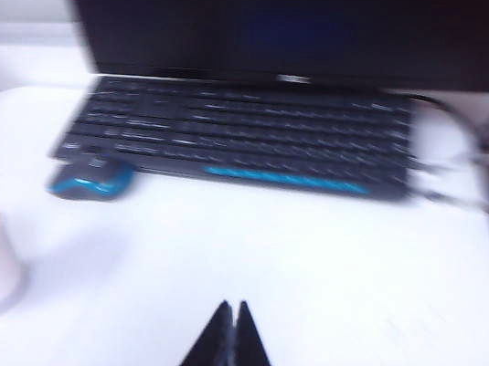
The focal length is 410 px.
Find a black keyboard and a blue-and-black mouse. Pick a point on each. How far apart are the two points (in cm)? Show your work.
Black keyboard: pixel (293, 137), depth ≈ 48.9 cm
Blue-and-black mouse: pixel (92, 178), depth ≈ 45.7 cm
Gap in the image plane ≈ 22.6 cm
Depth gap = 48.9 - 45.7 = 3.2 cm
Straight-line distance = √(gap in the image plane² + depth gap²) = √(22.6² + 3.2²) = 22.8 cm
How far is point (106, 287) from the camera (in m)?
0.385
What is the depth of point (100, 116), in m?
0.542
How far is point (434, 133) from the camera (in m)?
0.527
